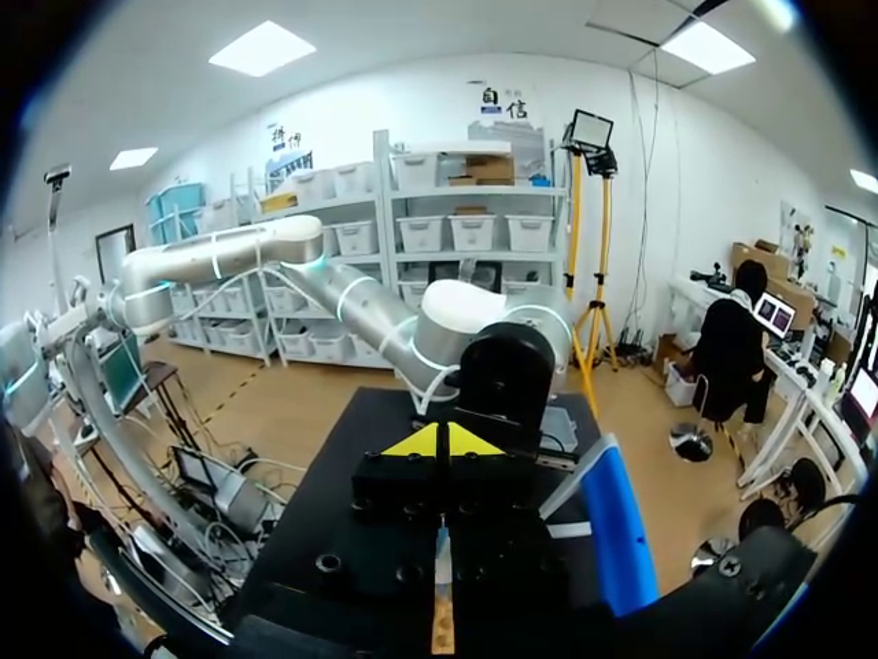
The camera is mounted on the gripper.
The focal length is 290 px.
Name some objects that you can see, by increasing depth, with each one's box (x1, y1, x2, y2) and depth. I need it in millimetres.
- white storage bin: [665, 364, 697, 408], 1517 mm
- white storage bin: [394, 152, 438, 191], 1614 mm
- white storage bin: [506, 214, 554, 253], 1677 mm
- white storage bin: [333, 162, 375, 198], 1720 mm
- white storage bin: [449, 214, 497, 251], 1723 mm
- white storage bin: [278, 170, 335, 206], 1740 mm
- white storage bin: [396, 216, 444, 253], 1771 mm
- cardboard box: [466, 155, 514, 180], 1776 mm
- white storage bin: [333, 220, 377, 255], 1834 mm
- white storage bin: [322, 227, 339, 258], 1879 mm
- cardboard box: [652, 334, 689, 380], 1921 mm
- white storage bin: [265, 286, 306, 317], 2095 mm
- white storage bin: [309, 321, 353, 362], 2124 mm
- white storage bin: [277, 320, 314, 358], 2185 mm
- white storage bin: [350, 335, 380, 360], 2202 mm

